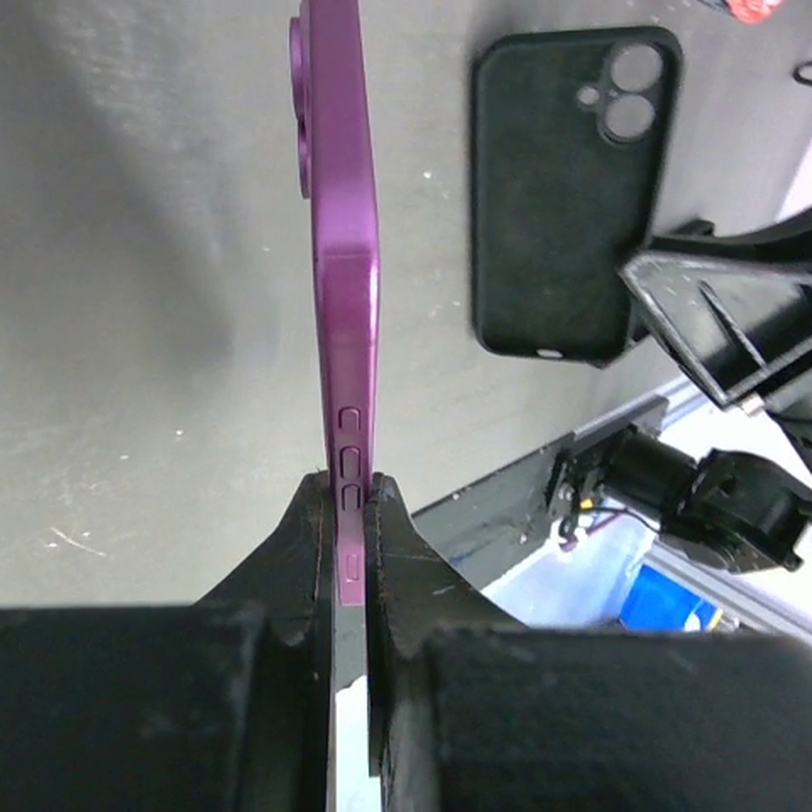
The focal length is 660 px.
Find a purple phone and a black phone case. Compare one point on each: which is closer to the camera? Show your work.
Purple phone: at (327, 41), depth ≈ 9.1 cm
Black phone case: at (564, 193), depth ≈ 28.3 cm
Compare the depths: 9.1 < 28.3
Closer to the camera: purple phone
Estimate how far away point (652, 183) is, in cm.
27.2
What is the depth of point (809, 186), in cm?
64.9
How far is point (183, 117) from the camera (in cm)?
18.5
